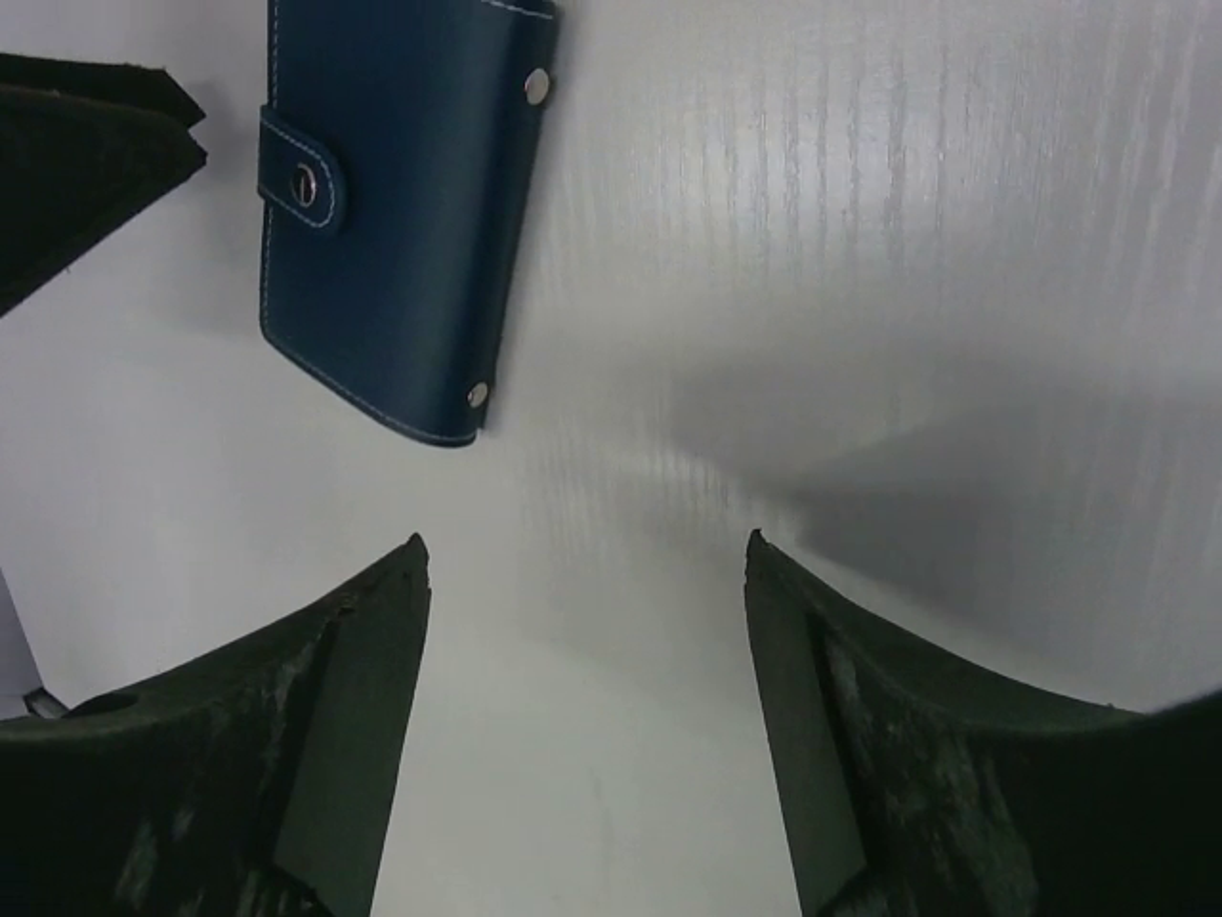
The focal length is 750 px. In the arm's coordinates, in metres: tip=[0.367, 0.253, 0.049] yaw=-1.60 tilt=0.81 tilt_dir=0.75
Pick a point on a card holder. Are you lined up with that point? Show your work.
Card holder: pixel (401, 123)
Where the gripper would land if lowered vertically: (673, 509)
Gap right in the picture ≈ -0.055 m
Gap up in the picture ≈ 0.084 m
Picture right, in the arm's axes = (cos(yaw), sin(yaw)) = (cos(-1.60), sin(-1.60)) = (-0.029, -1.000)
Picture up, in the arm's axes = (-sin(yaw), cos(yaw)) = (1.000, -0.029)
Move = gap right · picture right + gap up · picture up = -0.055 · (-0.029, -1.000) + 0.084 · (1.000, -0.029) = (0.086, 0.053) m
Goal = tip + move = (0.367, 0.253) + (0.086, 0.053) = (0.453, 0.306) m
Length of the move = √(0.086² + 0.053²) = 0.101 m
Lined up (within 0.02 m)? 0.101 ≥ 0.02, so no
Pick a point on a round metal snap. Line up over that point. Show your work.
Round metal snap: pixel (302, 176)
Where the gripper would land if lowered vertically: (673, 509)
Gap right in the picture ≈ -0.089 m
Gap up in the picture ≈ 0.074 m
Picture right, in the arm's axes = (cos(yaw), sin(yaw)) = (cos(-1.60), sin(-1.60)) = (-0.029, -1.000)
Picture up, in the arm's axes = (-sin(yaw), cos(yaw)) = (1.000, -0.029)
Move = gap right · picture right + gap up · picture up = -0.089 · (-0.029, -1.000) + 0.074 · (1.000, -0.029) = (0.077, 0.087) m
Goal = tip + move = (0.367, 0.253) + (0.077, 0.087) = (0.444, 0.340) m
Length of the move = √(0.077² + 0.087²) = 0.116 m
Lined up before moving (within 0.02 m)? 0.116 ≥ 0.02, so no
